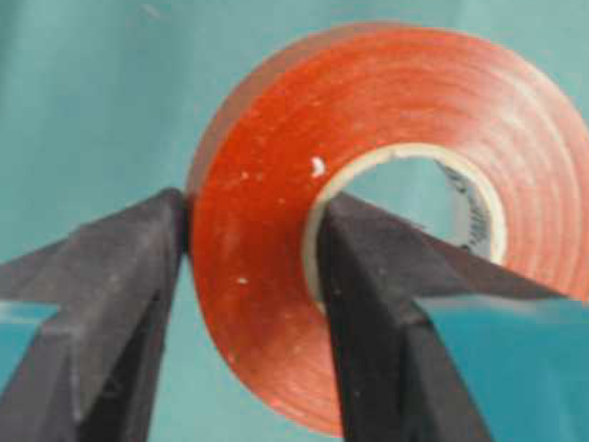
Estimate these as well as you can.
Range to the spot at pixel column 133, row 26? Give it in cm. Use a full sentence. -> From the look of it, the spot at pixel column 133, row 26 is 24.4 cm from the camera.
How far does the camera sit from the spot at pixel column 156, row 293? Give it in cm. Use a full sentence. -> In camera coordinates, the spot at pixel column 156, row 293 has a depth of 13.6 cm.
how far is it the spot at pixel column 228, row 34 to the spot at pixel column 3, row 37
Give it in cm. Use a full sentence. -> A straight line from the spot at pixel column 228, row 34 to the spot at pixel column 3, row 37 would be 6.1 cm long.
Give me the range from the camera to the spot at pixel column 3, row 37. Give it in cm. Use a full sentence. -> The spot at pixel column 3, row 37 is at a depth of 23.5 cm.
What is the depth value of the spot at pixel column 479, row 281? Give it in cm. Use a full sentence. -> From the lens, the spot at pixel column 479, row 281 is about 10.9 cm away.
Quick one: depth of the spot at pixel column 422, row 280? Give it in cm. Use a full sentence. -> The distance between the camera and the spot at pixel column 422, row 280 comes out to 10.2 cm.
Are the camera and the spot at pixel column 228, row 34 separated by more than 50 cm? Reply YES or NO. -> NO
